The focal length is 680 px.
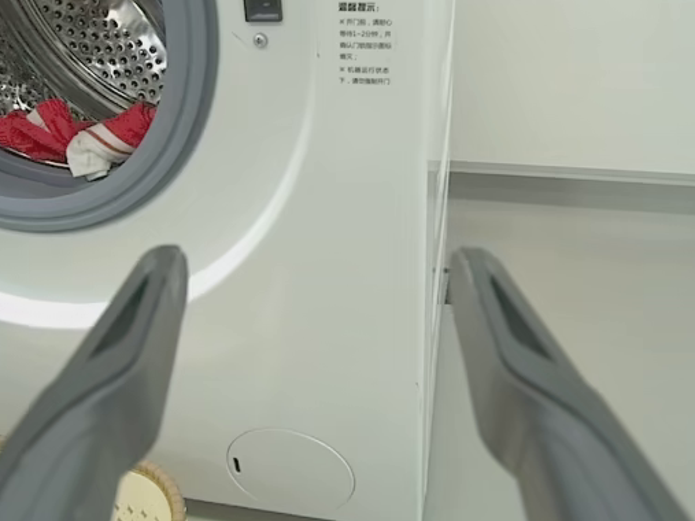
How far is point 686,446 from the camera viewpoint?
66.8 centimetres

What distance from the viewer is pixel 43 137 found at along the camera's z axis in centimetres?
49.9

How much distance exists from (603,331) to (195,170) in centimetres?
56.5

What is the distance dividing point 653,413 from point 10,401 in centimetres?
59.5

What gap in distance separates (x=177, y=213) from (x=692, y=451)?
1.730 ft

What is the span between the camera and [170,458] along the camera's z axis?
0.547 metres

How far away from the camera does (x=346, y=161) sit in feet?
1.221

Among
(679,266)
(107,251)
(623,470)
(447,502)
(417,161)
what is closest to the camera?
(623,470)

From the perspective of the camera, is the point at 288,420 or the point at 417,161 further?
the point at 288,420

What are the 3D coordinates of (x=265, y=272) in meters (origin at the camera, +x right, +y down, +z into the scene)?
(-0.051, 0.007, 0.425)

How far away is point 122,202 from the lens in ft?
1.401

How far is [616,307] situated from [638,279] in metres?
0.073

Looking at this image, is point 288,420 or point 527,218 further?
point 527,218

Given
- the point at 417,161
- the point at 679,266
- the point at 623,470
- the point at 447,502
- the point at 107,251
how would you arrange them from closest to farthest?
1. the point at 623,470
2. the point at 417,161
3. the point at 107,251
4. the point at 447,502
5. the point at 679,266

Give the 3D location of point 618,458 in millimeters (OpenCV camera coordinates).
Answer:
(27, 20, 72)

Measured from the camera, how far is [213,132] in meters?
0.394

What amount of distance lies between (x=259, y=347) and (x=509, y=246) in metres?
0.563

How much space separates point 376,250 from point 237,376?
5.91 inches

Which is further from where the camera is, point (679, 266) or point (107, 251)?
point (679, 266)

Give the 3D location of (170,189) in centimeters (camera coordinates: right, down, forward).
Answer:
(-11.2, -4.5, 42.2)

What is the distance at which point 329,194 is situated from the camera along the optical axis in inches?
15.20

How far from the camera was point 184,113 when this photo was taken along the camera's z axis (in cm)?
38.4

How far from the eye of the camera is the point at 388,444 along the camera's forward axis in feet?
1.640
